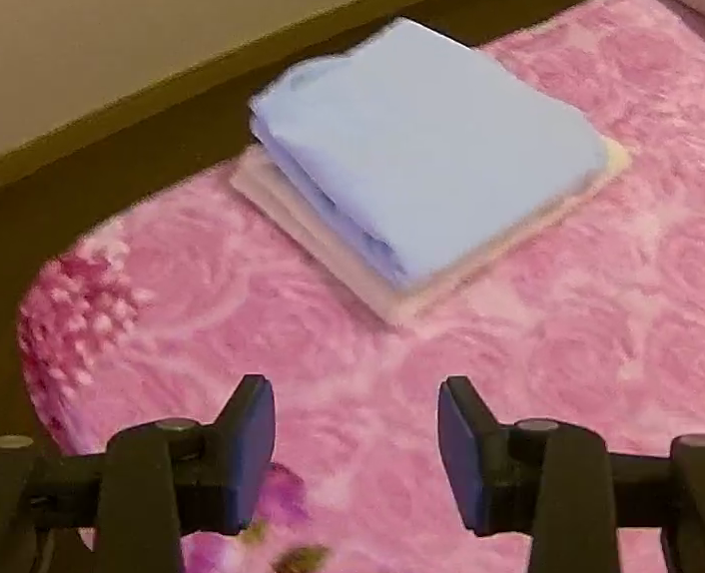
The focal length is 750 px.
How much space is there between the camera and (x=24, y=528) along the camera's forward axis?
0.268 feet

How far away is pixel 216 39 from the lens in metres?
1.652

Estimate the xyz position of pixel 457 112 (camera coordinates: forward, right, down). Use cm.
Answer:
(67.6, 10.0, -16.4)

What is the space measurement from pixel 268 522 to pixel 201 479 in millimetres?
471

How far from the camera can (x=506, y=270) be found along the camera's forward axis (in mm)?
688

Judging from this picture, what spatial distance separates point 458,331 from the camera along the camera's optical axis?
0.648 m

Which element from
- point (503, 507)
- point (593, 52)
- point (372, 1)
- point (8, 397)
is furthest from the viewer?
point (372, 1)

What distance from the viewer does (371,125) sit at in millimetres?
655

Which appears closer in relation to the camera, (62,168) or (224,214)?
(224,214)

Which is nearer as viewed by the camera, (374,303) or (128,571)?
(128,571)

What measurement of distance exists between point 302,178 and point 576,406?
1.028 ft

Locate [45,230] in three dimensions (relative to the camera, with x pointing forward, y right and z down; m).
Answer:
(1.484, -0.661, -0.112)

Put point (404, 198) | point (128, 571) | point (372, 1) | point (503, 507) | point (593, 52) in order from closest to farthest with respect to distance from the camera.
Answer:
1. point (128, 571)
2. point (503, 507)
3. point (404, 198)
4. point (593, 52)
5. point (372, 1)

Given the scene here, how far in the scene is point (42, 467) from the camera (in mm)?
95

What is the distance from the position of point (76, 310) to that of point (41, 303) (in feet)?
0.125

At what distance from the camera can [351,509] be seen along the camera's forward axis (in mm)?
560

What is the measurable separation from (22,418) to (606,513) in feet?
4.351

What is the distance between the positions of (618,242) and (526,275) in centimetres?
10.8

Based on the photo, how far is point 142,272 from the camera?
663 millimetres

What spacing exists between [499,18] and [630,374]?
1550mm

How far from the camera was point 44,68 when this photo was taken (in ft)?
4.636

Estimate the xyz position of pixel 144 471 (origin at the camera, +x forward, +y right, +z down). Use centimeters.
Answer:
(9.4, -2.8, 2.5)
